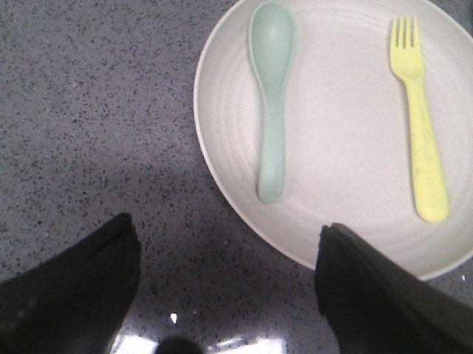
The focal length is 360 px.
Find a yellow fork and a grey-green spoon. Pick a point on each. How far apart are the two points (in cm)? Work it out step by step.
Yellow fork: pixel (431, 198), depth ≈ 24.7 cm
Grey-green spoon: pixel (271, 40), depth ≈ 26.6 cm
Gap across the image ≈ 15.5 cm
Depth gap = 26.6 − 24.7 = 1.9 cm
Straight-line distance = √(gap across the image² + depth gap²) = √(15.5² + 1.9²) = 15.6 cm
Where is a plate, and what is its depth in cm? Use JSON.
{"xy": [349, 173], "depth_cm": 26.0}
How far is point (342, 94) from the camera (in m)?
0.281
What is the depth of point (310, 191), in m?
0.252
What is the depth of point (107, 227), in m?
0.097
